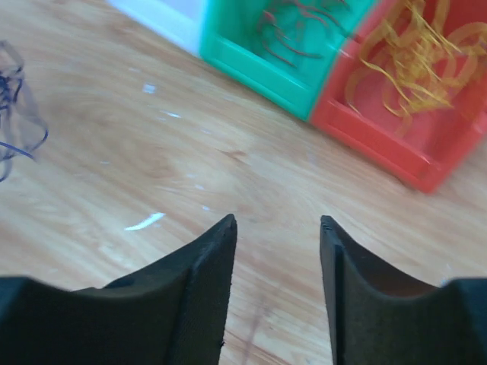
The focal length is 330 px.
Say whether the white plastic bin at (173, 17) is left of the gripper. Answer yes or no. Yes.
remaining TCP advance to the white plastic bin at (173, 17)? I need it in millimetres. 231 mm.
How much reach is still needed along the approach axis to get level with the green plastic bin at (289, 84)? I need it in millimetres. 162 mm.
